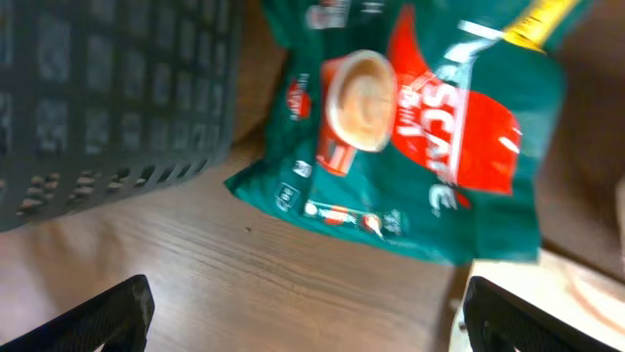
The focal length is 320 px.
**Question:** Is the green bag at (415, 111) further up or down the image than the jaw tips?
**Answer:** Up

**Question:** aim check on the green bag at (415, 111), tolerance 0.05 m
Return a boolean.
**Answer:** False

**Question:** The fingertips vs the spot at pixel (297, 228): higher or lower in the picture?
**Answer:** Lower

